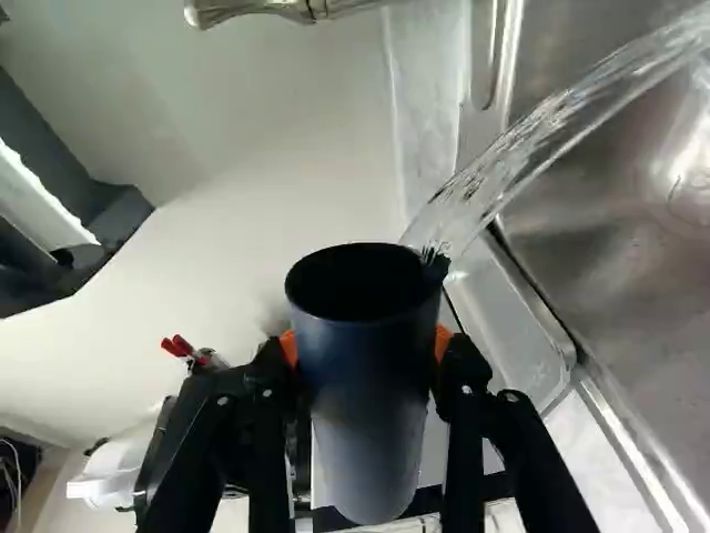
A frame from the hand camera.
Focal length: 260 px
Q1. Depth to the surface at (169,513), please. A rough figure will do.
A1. I'd estimate 8 centimetres.

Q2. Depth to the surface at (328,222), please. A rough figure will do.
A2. I'd estimate 52 centimetres.

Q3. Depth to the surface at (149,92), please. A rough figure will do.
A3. I'd estimate 35 centimetres.

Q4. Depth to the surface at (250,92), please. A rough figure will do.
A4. I'd estimate 37 centimetres.

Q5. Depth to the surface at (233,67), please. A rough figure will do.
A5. I'd estimate 35 centimetres.

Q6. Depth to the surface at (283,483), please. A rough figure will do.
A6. I'd estimate 9 centimetres.

